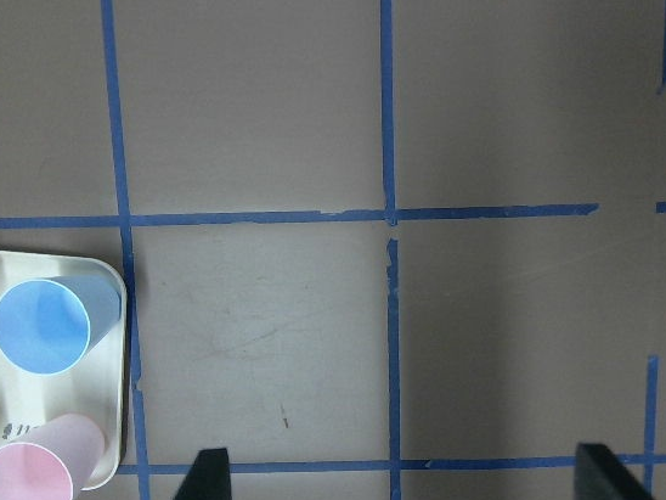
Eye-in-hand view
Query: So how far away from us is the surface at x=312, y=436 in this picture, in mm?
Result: 533 mm
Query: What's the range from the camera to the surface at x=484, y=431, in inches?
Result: 20.7 in
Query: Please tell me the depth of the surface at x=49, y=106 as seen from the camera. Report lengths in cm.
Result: 50.6 cm
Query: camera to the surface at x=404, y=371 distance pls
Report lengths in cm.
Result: 52.2 cm
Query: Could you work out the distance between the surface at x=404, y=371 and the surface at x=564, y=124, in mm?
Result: 264 mm
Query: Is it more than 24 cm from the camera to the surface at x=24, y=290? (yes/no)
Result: Yes
